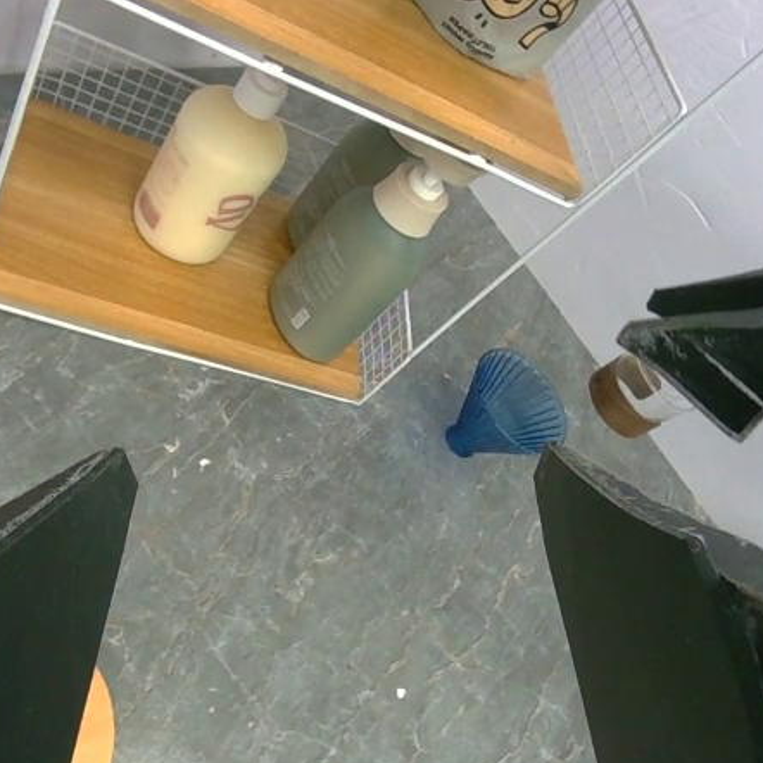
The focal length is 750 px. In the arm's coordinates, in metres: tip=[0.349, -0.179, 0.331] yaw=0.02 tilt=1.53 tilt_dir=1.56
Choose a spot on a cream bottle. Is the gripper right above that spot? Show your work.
Cream bottle: at (225, 147)
Where the gripper would land: (24, 741)
Error right in the image ≈ 0.021 m
Error up in the image ≈ 0.330 m
Image right, in the arm's axes = (cos(yaw), sin(yaw)) = (cos(0.02), sin(0.02)) = (1.000, 0.020)
Image up, in the arm's axes = (-sin(yaw), cos(yaw)) = (-0.020, 1.000)
Move = error right · image right + error up · image up = 0.021 · (1.000, 0.020) + 0.330 · (-0.020, 1.000) = (0.014, 0.330) m
Goal = tip + move = (0.349, -0.179) + (0.014, 0.330) = (0.363, 0.151) m
Length of the move = √(0.014² + 0.330²) = 0.330 m
Lined up (within 0.02 m)? 0.330 ≥ 0.02, so no
